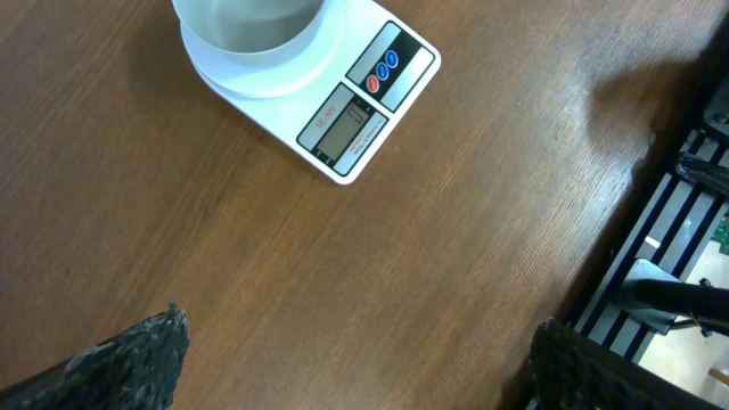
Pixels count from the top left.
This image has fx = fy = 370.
(1) Camera distance of the cup? A rough figure will do.
Solution: 12 inches
(2) What left-right and up-down translation of the end effector aligns it with the cup, leaving depth alone? A rough figure will do.
Solution: 4 inches left, 3 inches up
